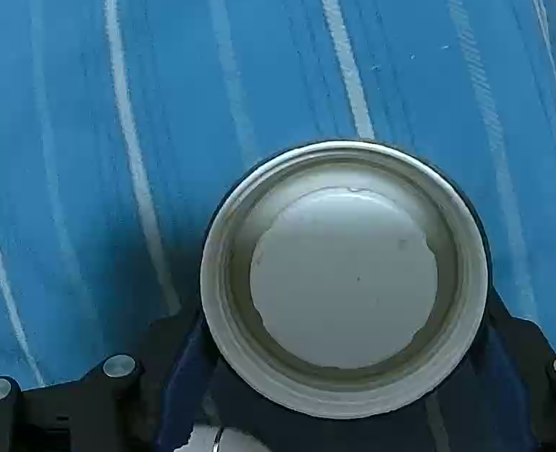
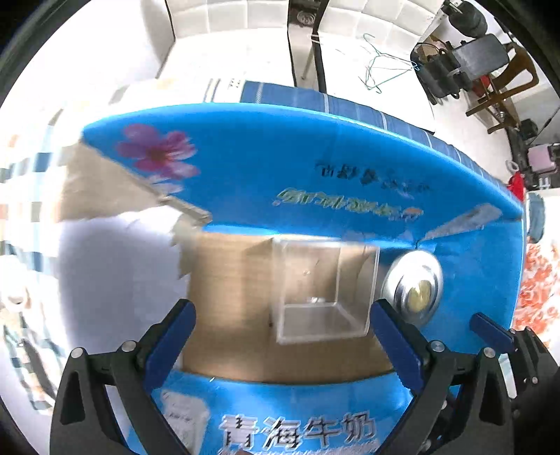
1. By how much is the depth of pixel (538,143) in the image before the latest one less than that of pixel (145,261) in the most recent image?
2.8 centimetres
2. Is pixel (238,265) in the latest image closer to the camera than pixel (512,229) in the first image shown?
no
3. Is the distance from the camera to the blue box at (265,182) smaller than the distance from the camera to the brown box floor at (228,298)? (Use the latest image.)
yes
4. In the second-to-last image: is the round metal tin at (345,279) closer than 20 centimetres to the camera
yes
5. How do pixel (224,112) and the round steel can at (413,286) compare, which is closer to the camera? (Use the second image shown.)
pixel (224,112)
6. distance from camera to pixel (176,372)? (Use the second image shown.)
16.4 centimetres
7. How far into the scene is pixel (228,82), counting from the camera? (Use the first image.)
11.9 centimetres
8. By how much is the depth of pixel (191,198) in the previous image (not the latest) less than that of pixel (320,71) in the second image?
35.9 centimetres
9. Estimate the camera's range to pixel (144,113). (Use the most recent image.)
7.1 centimetres
